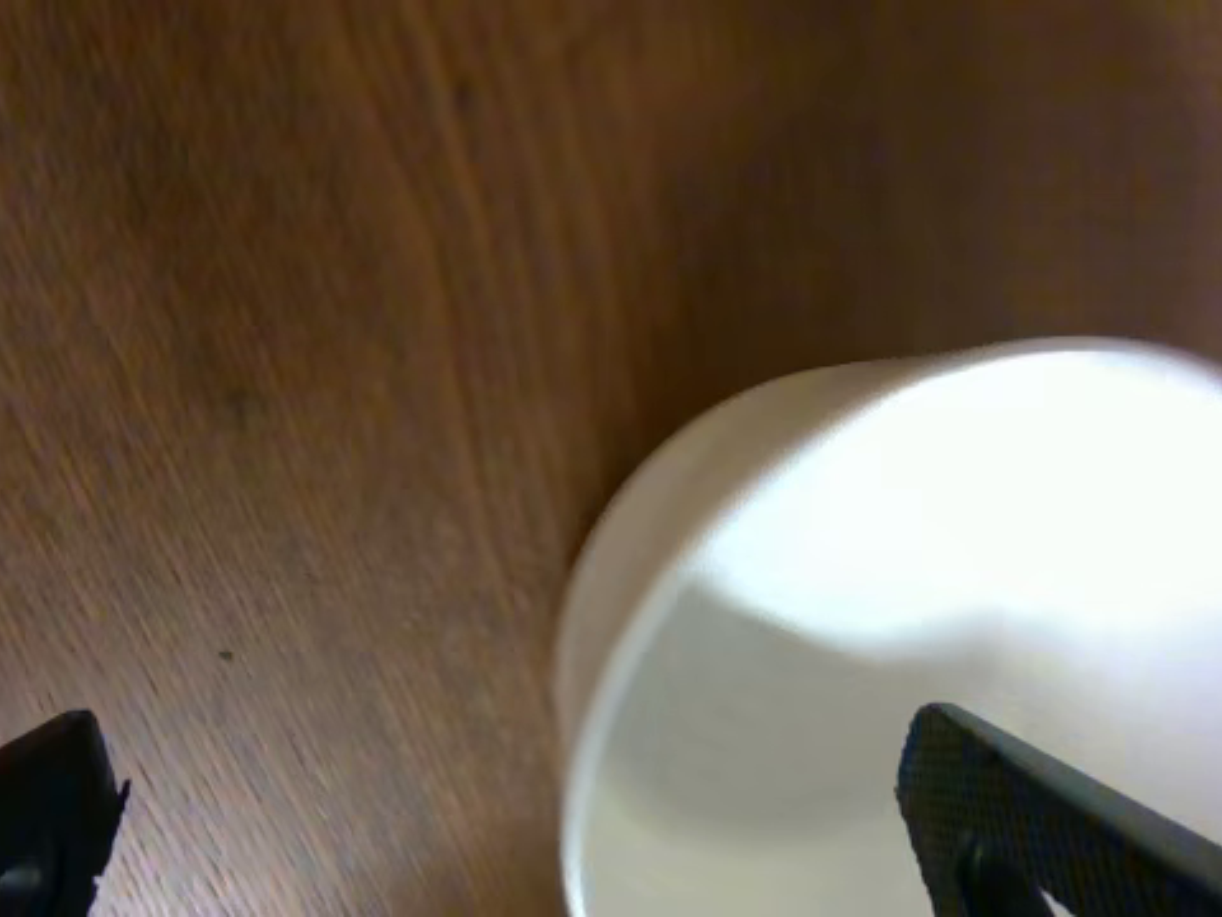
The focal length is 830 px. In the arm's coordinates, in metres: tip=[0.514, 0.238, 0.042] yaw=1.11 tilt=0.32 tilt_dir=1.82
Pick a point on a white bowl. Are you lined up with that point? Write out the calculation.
White bowl: pixel (973, 638)
Where the gripper would land: (445, 592)
Error right in the picture ~ 0.101 m
Error up in the picture ~ -0.015 m
Picture right, in the arm's axes = (cos(yaw), sin(yaw)) = (cos(1.11), sin(1.11)) = (0.445, 0.896)
Picture up, in the arm's axes = (-sin(yaw), cos(yaw)) = (-0.896, 0.445)
Move = error right * picture right + error up * picture up = 0.101 * (0.445, 0.896) + (-0.015) * (-0.896, 0.445) = (0.058, 0.084) m
New position = tip + move = (0.514, 0.238) + (0.058, 0.084) = (0.572, 0.322) m
Distance to move = sqrt(0.058**2 + 0.084**2) = 0.102 m
Lined up (within 0.02 m)? 0.102 >= 0.02, so no
